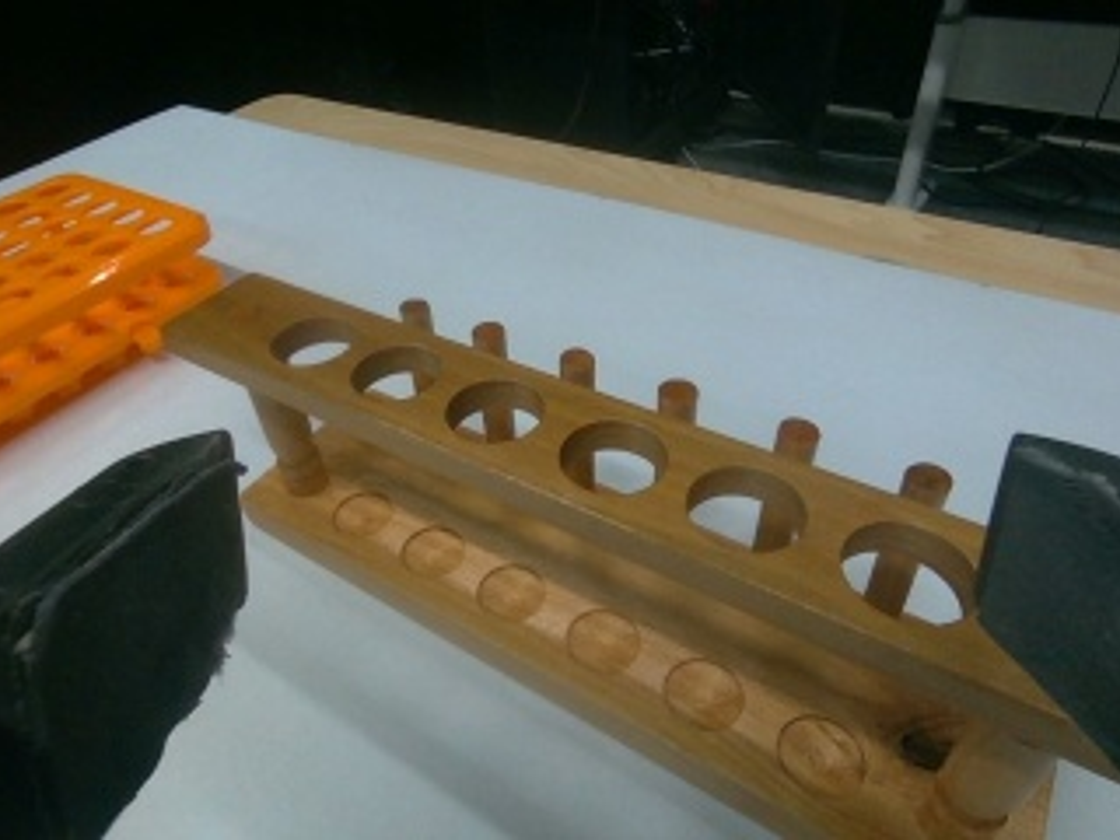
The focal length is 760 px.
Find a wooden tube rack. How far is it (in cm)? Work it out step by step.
Position in the image: (848, 715)
Opposite edges: (229, 290), (1053, 761)
Span in pixels = sqrt((1053 - 229)^2 + (761 - 290)^2) = 949 px
Actual span ≈ 22.3 cm
Distance = focal length * actual span / span in pixels = 760 * 22.3 / 949 = 17.9 cm
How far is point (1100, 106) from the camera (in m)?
1.339
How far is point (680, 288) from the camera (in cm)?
36.0
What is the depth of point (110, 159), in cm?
54.5
